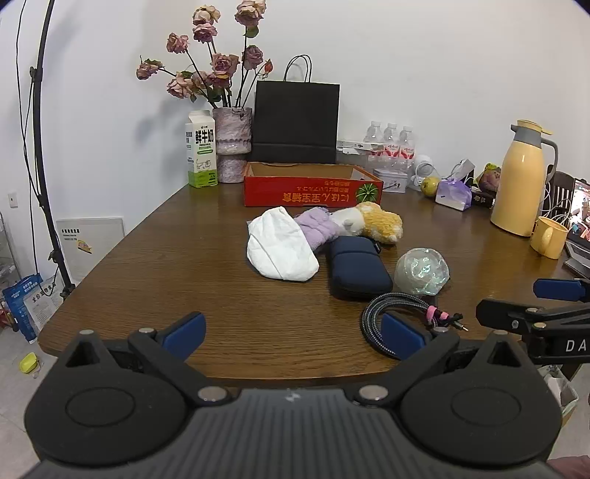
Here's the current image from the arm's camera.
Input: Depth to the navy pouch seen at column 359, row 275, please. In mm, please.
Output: 310mm
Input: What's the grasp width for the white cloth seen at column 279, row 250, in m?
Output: 0.076m
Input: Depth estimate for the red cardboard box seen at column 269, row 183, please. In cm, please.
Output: 58.7cm
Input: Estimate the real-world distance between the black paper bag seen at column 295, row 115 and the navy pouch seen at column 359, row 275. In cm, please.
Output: 60.7cm
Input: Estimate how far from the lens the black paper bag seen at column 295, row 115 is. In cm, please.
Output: 74.6cm
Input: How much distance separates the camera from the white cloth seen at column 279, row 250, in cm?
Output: 35.3cm
